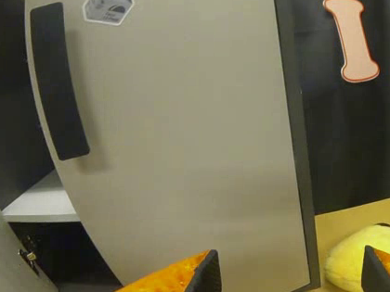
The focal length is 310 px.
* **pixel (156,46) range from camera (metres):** 0.26
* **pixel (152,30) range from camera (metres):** 0.26
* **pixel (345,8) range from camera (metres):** 0.70
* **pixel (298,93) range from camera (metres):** 0.30
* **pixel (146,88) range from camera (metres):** 0.27
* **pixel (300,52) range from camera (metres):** 0.71
